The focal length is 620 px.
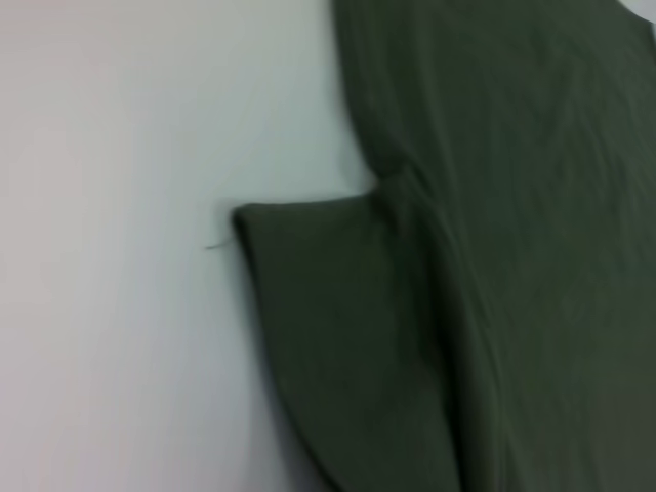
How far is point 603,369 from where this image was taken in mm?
331

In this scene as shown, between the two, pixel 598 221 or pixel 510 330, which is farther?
pixel 598 221

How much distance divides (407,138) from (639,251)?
8.85 inches

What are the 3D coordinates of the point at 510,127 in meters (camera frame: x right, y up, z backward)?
(0.116, 0.075, -0.384)

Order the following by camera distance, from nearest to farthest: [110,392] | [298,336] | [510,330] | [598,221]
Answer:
[110,392]
[298,336]
[510,330]
[598,221]

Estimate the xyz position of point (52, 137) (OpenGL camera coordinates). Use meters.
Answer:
(-0.077, 0.032, -0.181)

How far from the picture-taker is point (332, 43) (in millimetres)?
297

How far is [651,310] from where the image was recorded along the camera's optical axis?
0.401m

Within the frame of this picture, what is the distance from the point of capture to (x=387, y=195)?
0.890 ft

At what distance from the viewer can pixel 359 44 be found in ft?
1.017

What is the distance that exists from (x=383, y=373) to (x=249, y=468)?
0.227 feet

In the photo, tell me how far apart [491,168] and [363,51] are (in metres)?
0.098

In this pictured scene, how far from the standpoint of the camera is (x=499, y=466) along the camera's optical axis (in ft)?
0.799

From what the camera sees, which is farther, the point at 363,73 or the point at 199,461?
the point at 363,73

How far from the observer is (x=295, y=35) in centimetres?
28.0

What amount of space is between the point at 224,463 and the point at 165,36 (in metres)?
0.150

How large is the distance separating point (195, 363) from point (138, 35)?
0.386 feet

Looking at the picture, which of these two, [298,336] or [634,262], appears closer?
[298,336]

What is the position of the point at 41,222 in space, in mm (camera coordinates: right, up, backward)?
(-75, 7, -169)

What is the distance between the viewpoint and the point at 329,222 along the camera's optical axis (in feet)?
0.798

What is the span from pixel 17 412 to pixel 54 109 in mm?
89

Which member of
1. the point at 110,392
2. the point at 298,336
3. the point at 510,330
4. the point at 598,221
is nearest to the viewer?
the point at 110,392

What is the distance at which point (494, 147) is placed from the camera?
1.184 feet
